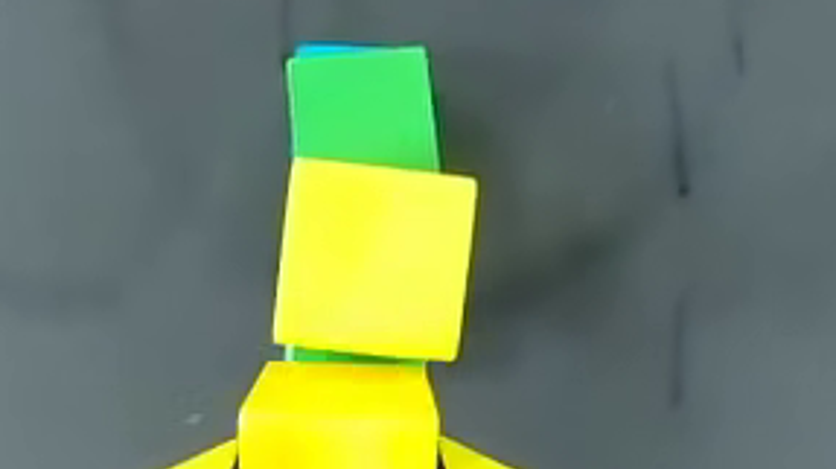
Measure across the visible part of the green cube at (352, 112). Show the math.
Actual span ≈ 2.9 cm
Edges: (291, 116), (431, 107)
Apparent span = √((431 − 291)² + (116 − 107)²) = 140 px
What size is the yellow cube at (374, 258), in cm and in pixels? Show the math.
Actual span ≈ 3.0 cm
Edges: (364, 354), (385, 166)
Apparent span = √((385 − 364)² + (354 − 166)²) = 189 px
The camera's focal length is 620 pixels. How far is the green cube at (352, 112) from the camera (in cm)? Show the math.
Depth = focal length × actual span ÷ apparent span = 620 × 2.9 ÷ 140 = 12.8 cm
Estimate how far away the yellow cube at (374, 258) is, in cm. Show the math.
Depth = focal length × actual span ÷ apparent span = 620 × 3.0 ÷ 189 = 9.8 cm
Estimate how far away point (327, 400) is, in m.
0.10
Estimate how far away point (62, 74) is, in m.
0.18
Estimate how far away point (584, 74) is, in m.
0.18
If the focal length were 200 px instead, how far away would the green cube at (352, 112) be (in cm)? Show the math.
Depth = focal length × actual span ÷ apparent span = 200 × 2.9 ÷ 140 = 4.1 cm
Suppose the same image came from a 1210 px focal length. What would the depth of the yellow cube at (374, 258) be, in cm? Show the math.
Depth = focal length × actual span ÷ apparent span = 1210 × 3.0 ÷ 189 = 19.2 cm
